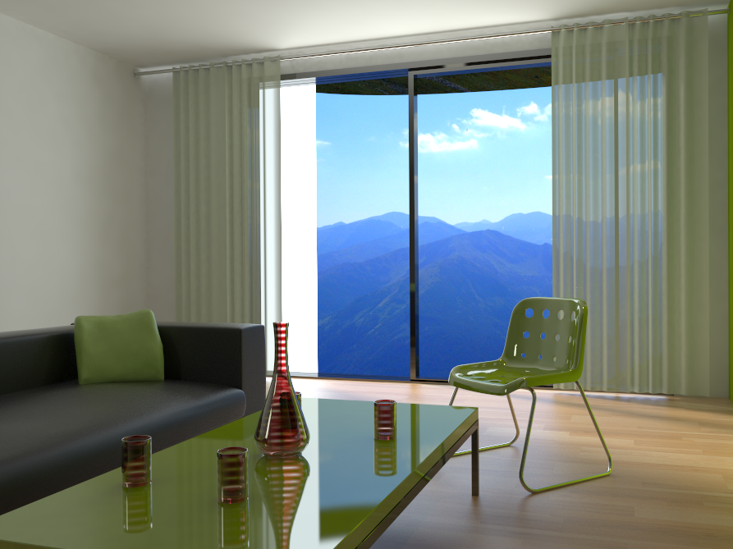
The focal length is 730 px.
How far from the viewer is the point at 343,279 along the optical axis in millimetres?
11791

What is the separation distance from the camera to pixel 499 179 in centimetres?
1153

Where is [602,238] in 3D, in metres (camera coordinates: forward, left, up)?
(5.04, -1.64, 0.25)

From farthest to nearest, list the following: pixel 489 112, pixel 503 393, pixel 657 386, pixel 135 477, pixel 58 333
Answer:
pixel 489 112
pixel 657 386
pixel 58 333
pixel 503 393
pixel 135 477

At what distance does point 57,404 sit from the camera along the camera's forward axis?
2877mm

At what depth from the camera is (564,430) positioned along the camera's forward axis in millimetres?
3981

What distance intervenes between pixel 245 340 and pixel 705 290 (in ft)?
10.2

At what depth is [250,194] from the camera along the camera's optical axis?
597 cm

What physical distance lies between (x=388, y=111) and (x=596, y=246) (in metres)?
7.32

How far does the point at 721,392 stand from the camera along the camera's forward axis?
16.1 feet

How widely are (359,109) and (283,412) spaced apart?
10137mm

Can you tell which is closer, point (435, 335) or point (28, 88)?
point (28, 88)

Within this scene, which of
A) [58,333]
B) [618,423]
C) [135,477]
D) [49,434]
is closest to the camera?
[135,477]

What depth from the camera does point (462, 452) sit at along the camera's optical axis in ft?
11.5

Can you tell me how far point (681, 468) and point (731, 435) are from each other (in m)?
0.80

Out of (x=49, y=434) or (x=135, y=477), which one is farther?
(x=49, y=434)

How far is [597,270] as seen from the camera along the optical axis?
16.6 feet

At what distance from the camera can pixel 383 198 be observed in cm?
1185

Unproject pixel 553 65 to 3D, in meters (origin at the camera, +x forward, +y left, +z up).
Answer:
(5.13, -1.33, 1.49)

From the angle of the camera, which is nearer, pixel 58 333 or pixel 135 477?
pixel 135 477

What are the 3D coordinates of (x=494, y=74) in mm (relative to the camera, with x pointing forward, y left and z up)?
(11528, -2039, 3188)

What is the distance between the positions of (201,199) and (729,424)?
4229mm

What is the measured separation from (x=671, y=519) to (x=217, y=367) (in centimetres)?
209
